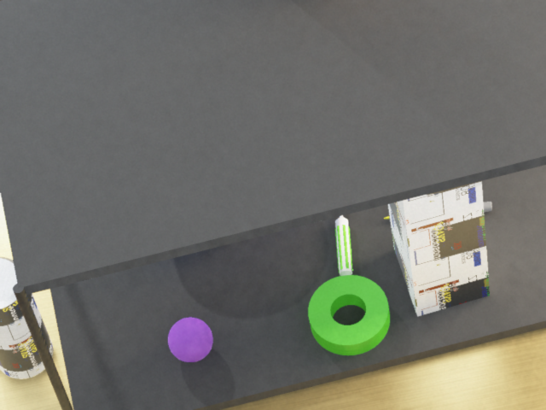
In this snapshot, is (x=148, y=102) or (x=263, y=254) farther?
(x=263, y=254)

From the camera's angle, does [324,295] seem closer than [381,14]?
No

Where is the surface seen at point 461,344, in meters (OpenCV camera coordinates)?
(0.167, 0.123, 2.067)

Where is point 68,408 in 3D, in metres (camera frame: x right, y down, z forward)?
(-0.175, 0.174, 2.000)

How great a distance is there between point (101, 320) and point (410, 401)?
0.957ft

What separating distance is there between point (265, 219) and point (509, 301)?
0.329 m

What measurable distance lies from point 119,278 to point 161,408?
0.142 meters

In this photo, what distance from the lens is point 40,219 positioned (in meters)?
1.868

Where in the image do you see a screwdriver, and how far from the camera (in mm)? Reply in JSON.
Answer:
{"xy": [343, 247], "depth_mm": 2116}

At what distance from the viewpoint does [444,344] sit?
2.064 metres

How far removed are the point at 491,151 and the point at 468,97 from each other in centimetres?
5.6

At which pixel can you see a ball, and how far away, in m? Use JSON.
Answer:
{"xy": [190, 339], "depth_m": 2.053}

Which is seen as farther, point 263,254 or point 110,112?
point 263,254

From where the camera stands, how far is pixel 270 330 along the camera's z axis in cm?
209.2

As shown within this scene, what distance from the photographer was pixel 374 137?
6.146 ft

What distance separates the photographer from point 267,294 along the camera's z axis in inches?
83.16

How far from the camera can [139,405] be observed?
2066 millimetres

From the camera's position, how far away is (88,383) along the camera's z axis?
6.838ft

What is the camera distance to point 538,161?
1849 millimetres
